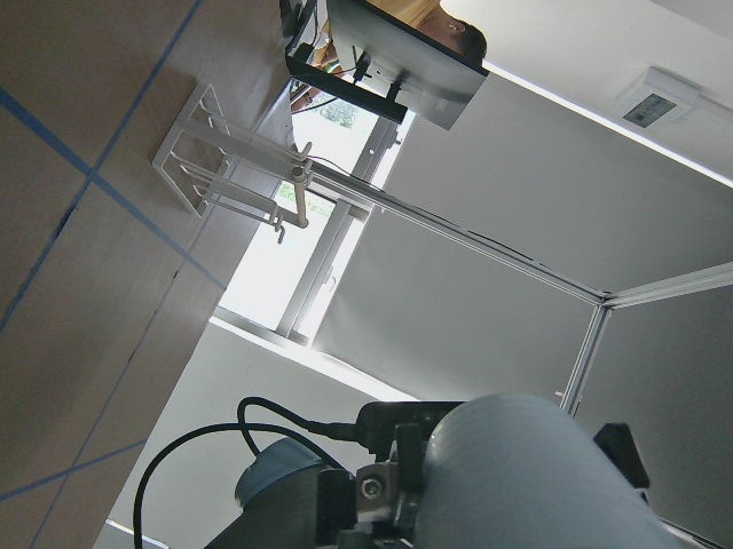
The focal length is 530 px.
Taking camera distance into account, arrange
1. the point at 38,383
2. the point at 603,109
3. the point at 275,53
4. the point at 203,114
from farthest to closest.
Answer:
1. the point at 603,109
2. the point at 275,53
3. the point at 203,114
4. the point at 38,383

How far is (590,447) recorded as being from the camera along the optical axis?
160mm

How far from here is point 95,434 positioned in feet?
2.96

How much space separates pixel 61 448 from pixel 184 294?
34.4cm

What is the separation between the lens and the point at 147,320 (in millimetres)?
898

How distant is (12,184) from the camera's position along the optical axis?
445 mm

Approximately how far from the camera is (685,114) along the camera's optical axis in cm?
240.7

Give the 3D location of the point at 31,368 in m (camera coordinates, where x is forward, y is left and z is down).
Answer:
(0.607, 0.384, 0.104)

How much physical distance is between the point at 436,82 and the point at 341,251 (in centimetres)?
178.7

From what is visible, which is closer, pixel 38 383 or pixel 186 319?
pixel 38 383

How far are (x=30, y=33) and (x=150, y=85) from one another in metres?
0.19

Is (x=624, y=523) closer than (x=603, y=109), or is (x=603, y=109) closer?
(x=624, y=523)

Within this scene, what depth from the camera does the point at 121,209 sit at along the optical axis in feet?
2.12

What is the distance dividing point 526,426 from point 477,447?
0.69 inches

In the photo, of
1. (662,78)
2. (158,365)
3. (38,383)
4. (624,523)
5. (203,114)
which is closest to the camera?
(624,523)

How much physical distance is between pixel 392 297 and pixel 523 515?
246.1 centimetres

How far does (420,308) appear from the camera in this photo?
2.58 meters

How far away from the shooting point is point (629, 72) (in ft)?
7.80

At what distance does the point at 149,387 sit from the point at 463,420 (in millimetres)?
1037

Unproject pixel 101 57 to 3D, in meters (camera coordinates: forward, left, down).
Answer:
(0.483, 0.242, -0.200)

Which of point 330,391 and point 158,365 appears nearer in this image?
point 158,365

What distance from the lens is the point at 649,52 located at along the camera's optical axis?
87.16 inches

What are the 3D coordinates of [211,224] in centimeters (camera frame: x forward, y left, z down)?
(99.8, 29.2, -9.9)
